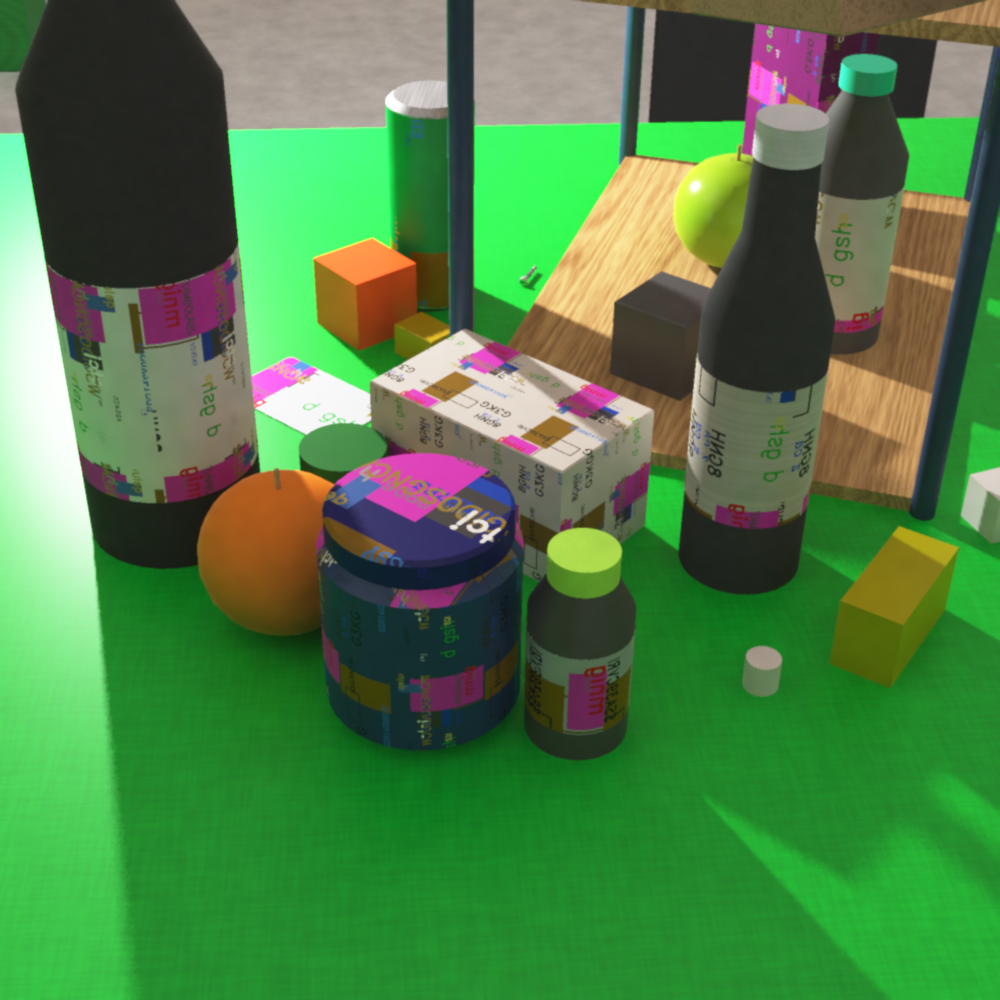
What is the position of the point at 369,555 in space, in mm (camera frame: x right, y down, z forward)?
(-51, 22, 619)

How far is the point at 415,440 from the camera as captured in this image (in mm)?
785

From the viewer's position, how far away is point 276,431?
0.880 meters

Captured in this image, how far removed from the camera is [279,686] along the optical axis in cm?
70.8

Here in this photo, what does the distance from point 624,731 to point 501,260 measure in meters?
0.459

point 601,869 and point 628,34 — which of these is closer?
point 601,869

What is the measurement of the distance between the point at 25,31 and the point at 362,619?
3.087 m

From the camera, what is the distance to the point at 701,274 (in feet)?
3.356

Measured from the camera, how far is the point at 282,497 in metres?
0.703

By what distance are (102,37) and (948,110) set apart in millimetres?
2945

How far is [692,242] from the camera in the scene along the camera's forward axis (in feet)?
3.298

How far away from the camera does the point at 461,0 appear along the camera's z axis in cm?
73.6

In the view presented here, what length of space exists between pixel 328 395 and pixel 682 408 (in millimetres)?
204

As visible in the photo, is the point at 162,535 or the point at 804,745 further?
the point at 162,535

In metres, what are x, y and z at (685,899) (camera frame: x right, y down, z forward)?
(0.072, 0.155, 0.611)

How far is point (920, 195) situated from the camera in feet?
3.697

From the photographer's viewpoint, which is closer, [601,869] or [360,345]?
[601,869]
